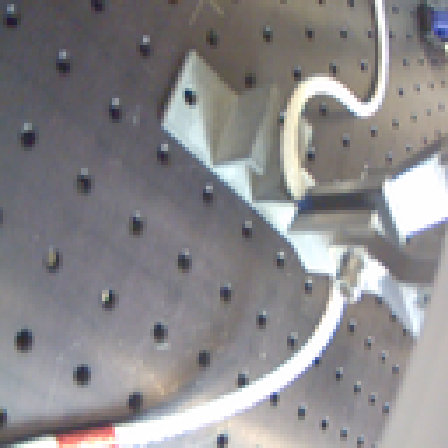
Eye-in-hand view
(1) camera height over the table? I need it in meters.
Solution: 0.13 m
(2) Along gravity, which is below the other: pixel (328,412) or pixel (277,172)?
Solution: pixel (328,412)
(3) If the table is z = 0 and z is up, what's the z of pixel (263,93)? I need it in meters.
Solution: 0.02 m
